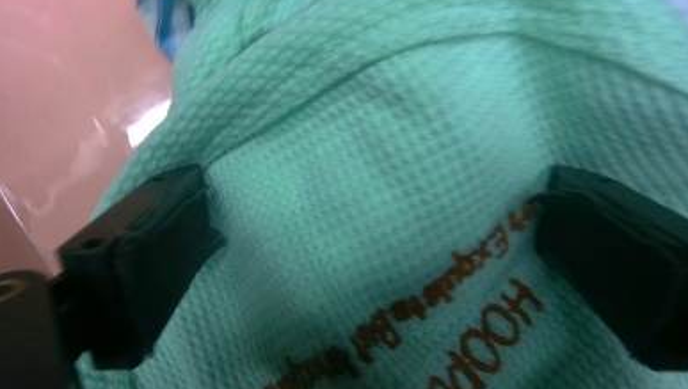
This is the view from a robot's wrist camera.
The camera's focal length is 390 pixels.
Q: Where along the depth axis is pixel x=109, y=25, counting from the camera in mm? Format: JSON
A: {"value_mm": 104}
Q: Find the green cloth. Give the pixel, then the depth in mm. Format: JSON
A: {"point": [386, 155], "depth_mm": 72}
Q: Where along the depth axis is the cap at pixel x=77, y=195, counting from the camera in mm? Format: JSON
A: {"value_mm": null}
